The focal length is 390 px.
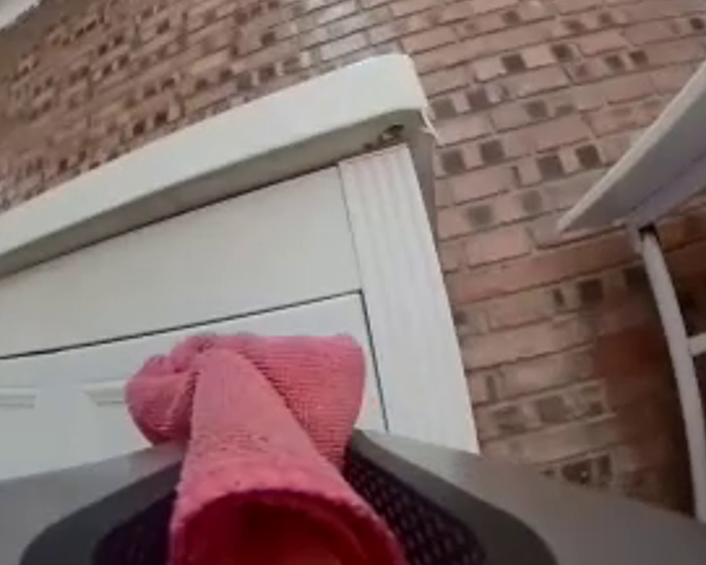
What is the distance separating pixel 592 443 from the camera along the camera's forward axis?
627mm

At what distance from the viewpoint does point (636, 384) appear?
62.0 cm

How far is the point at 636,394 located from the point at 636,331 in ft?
0.36

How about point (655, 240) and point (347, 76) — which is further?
point (655, 240)

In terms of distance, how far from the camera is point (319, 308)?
250 millimetres

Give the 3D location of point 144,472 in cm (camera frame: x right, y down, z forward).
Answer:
(-4.4, 4.2, 7.4)

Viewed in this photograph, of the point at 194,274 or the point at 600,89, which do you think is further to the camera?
the point at 600,89

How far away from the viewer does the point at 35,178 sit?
1050 mm

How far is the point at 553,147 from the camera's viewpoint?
0.69m

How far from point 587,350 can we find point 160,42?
1352mm

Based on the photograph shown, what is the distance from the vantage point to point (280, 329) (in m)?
0.25

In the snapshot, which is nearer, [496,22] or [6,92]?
[496,22]

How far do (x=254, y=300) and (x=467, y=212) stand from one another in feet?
1.83

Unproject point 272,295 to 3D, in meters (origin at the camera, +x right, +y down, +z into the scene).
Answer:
(-0.054, 0.009, 0.260)

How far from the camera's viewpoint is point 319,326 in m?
0.25

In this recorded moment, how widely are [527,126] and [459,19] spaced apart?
30.8 centimetres

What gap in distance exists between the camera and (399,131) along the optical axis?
0.805 ft
